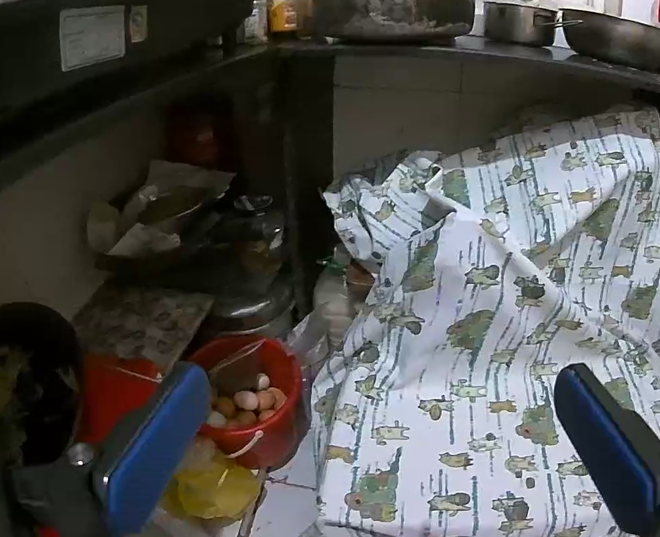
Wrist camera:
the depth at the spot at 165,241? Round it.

It's roughly 69 cm from the lens.

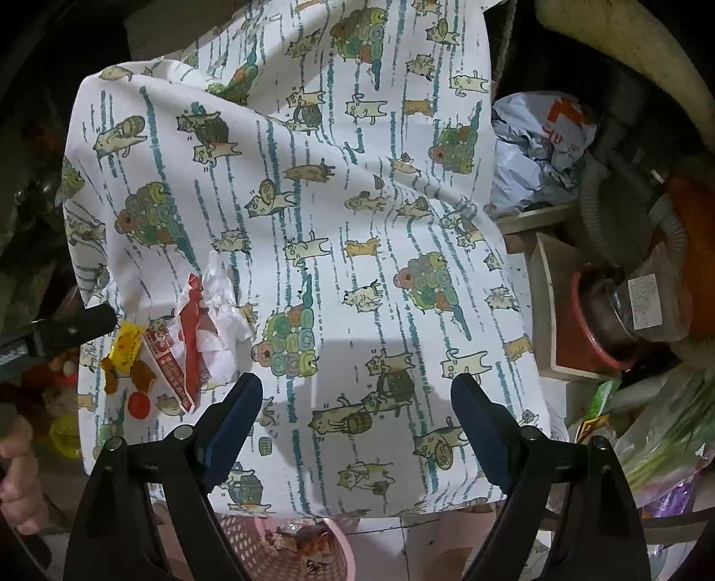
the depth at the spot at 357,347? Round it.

It's roughly 25 cm from the lens.

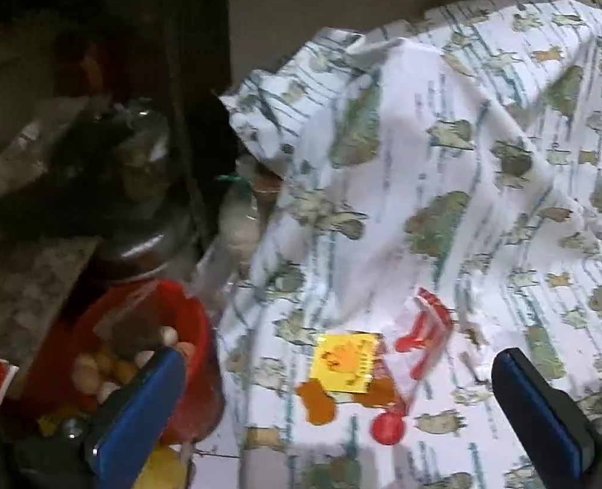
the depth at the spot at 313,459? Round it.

It's roughly 26 cm from the lens.

